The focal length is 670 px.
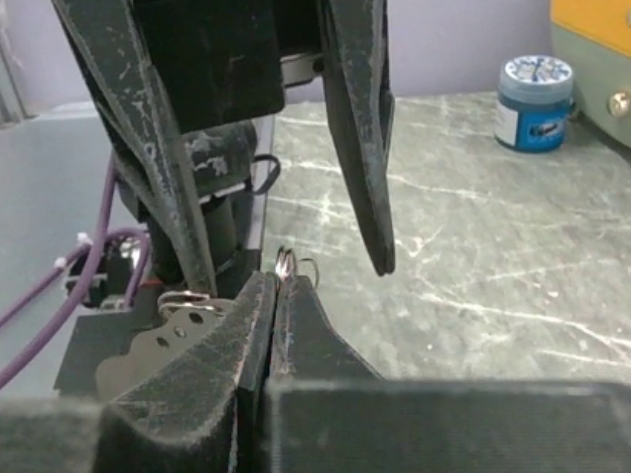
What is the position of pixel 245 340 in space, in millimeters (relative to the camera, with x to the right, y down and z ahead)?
(-11, 16, 101)

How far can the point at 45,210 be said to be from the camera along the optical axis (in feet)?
1.923

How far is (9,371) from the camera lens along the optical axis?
0.442 m

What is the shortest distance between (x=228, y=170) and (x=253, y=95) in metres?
0.209

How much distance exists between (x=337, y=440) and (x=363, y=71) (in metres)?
0.146

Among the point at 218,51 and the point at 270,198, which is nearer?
the point at 218,51

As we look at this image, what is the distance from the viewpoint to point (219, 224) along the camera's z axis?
0.468 meters

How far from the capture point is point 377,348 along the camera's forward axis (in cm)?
44.5

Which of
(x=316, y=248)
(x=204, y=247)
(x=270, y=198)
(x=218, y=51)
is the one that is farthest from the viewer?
(x=270, y=198)

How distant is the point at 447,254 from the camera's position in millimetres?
512

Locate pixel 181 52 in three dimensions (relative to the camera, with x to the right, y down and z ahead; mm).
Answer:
(-41, -56, 199)

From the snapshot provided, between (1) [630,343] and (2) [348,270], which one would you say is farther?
(2) [348,270]

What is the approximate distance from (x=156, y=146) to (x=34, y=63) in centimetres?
62.7

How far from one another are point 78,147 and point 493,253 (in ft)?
1.384

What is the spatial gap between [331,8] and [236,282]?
0.343 metres

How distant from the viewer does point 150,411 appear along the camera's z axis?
0.074 meters

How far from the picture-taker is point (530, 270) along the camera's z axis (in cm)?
49.4

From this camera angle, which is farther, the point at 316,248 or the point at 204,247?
the point at 316,248

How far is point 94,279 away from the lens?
19.48 inches

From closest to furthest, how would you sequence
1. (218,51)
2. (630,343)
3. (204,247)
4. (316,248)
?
(204,247)
(218,51)
(630,343)
(316,248)

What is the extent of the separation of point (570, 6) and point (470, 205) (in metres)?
0.203

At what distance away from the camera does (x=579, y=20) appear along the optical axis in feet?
1.897

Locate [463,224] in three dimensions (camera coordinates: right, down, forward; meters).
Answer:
(0.119, -0.010, 0.540)
